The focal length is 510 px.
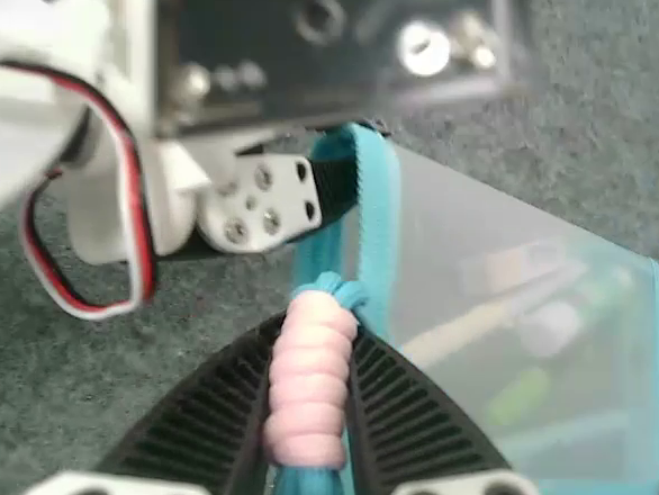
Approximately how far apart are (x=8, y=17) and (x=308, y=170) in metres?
0.07

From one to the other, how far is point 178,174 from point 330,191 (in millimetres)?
62

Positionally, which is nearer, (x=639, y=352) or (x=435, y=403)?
(x=435, y=403)

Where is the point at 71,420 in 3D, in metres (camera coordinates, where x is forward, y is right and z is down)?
(0.218, -0.108, 0.072)

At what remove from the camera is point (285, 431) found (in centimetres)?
10.0

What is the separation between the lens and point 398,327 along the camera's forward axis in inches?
9.46

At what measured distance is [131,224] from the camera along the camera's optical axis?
0.303 ft

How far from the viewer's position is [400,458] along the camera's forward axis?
0.09 metres

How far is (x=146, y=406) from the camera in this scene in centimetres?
22.5

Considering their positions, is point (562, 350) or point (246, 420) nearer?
point (246, 420)

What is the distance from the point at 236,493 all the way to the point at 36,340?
17.7 centimetres

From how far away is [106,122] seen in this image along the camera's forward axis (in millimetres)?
94

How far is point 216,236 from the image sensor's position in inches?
4.29

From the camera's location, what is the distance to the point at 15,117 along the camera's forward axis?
0.279 feet

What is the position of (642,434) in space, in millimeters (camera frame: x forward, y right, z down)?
(273, 172, 103)

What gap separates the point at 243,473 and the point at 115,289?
16.6 cm

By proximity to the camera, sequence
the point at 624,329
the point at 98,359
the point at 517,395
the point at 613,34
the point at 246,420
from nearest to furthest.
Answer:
the point at 246,420 < the point at 98,359 < the point at 517,395 < the point at 624,329 < the point at 613,34

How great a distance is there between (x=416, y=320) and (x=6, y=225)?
187 mm

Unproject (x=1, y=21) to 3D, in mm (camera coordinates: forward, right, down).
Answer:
(87, -55, -38)

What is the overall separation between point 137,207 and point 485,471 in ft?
0.24

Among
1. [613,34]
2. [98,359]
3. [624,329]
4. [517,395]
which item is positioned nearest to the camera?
[98,359]

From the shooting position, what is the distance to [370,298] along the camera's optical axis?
0.431 feet

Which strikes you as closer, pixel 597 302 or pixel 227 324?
pixel 227 324
